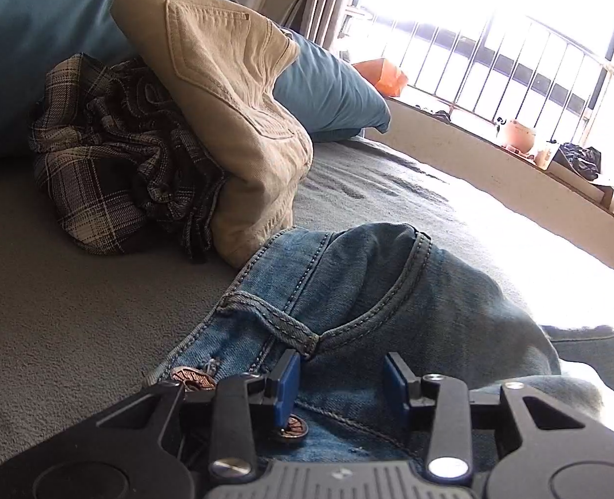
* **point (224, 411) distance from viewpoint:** 0.078 metres.
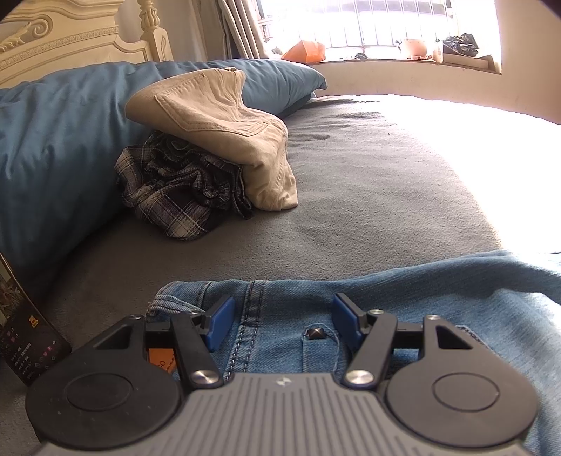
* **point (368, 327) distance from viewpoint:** 0.096 metres.
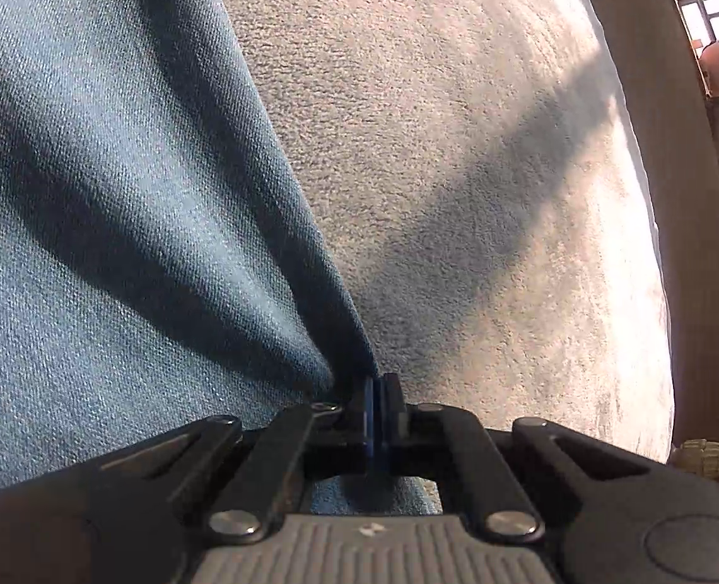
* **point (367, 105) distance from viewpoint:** 0.163 metres.
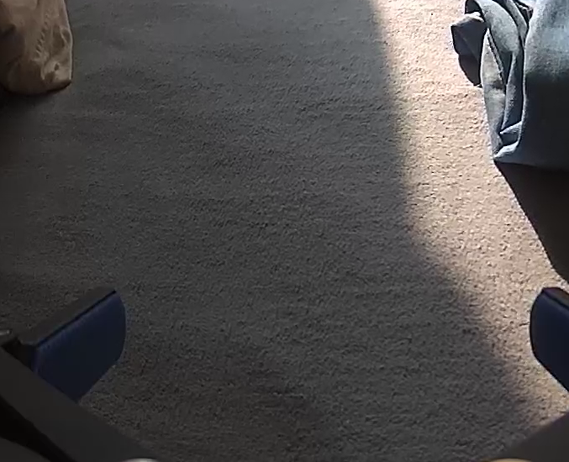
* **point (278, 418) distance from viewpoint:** 0.251 metres.
